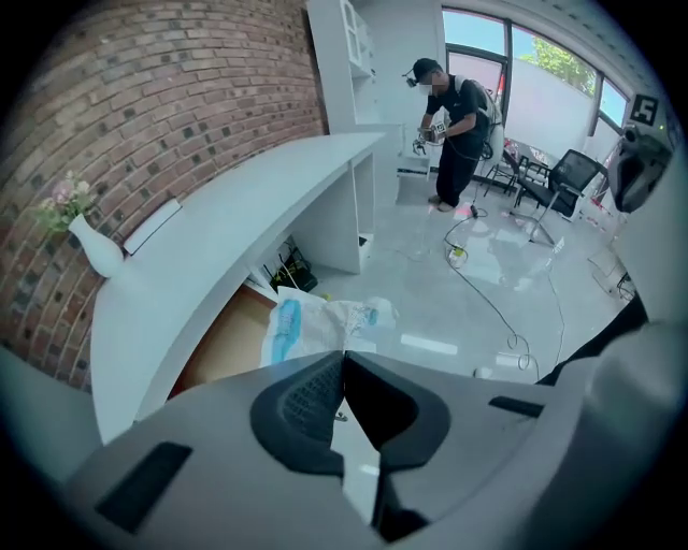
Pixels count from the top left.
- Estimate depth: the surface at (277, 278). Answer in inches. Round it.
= 45
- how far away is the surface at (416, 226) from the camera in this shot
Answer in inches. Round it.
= 58
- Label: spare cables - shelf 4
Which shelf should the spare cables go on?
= The spare cables should go on shelf 4.
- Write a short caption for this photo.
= Gripper view of a bright room with a person standing
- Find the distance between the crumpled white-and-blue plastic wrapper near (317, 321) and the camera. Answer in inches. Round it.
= 5
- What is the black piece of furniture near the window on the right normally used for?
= It is a chair, used for sitting on.
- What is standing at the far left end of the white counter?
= A white vase with flowers
